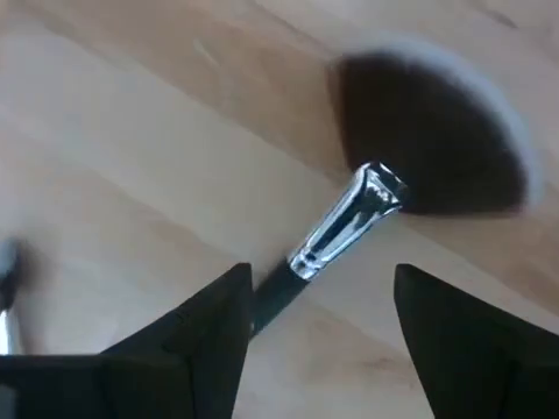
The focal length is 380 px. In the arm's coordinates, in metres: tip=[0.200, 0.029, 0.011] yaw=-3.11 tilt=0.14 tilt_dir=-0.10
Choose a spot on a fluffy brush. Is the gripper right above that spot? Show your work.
Fluffy brush: pixel (425, 133)
Going straight down, the gripper lands at: (328, 237)
Error right in the image ≈ 0.030 m
Error up in the image ≈ 0.037 m
Image right, in the arm's axes = (cos(yaw), sin(yaw)) = (cos(-3.11), sin(-3.11)) = (-1.000, -0.032)
Image up, in the arm's axes = (-sin(yaw), cos(yaw)) = (0.032, -1.000)
Move = error right × image right + error up × image up = 0.030 × (-1.000, -0.032) + 0.037 × (0.032, -1.000) = (-0.029, -0.038) m
Goal = tip + move = (0.200, 0.029) + (-0.029, -0.038) = (0.171, -0.009) m
Length of the move = √((-0.029)² + (-0.038)²) = 0.048 m
Lined up (within 0.02 m)? 0.048 ≥ 0.02, so no
